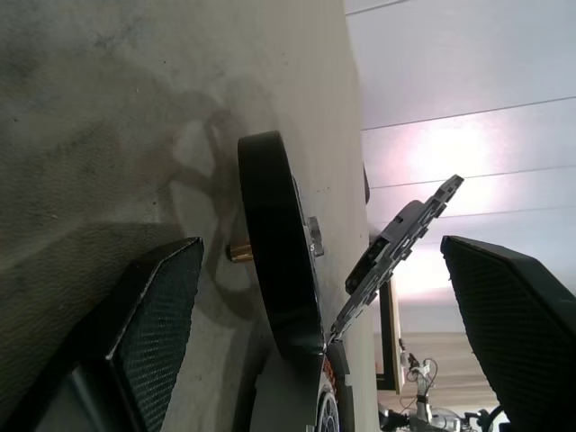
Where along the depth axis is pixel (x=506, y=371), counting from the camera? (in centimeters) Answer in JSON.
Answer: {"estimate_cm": 7.2}
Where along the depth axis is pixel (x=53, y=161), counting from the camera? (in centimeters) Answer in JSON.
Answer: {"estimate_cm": 6.5}
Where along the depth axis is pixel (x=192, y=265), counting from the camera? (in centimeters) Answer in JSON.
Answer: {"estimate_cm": 9.3}
